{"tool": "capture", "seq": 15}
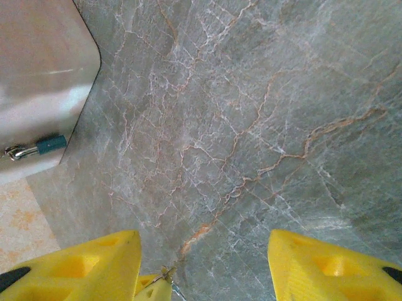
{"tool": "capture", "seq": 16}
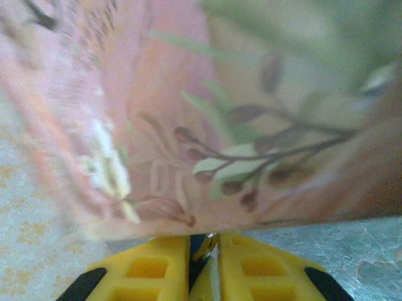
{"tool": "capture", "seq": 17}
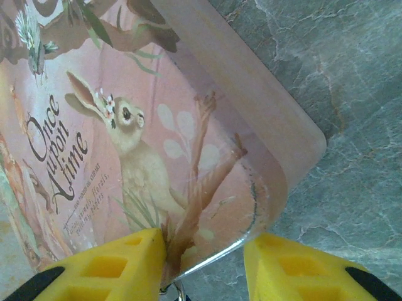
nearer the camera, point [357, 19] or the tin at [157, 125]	the tin at [157, 125]
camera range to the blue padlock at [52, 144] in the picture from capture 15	23.1 cm
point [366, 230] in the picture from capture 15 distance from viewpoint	8.9 cm
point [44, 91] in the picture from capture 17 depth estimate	12.5 cm
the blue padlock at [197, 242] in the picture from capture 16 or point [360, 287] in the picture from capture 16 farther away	point [360, 287] in the picture from capture 16
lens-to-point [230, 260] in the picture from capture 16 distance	6.7 cm
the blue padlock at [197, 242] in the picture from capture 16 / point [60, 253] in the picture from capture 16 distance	60.2 cm
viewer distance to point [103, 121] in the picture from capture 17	9.9 cm
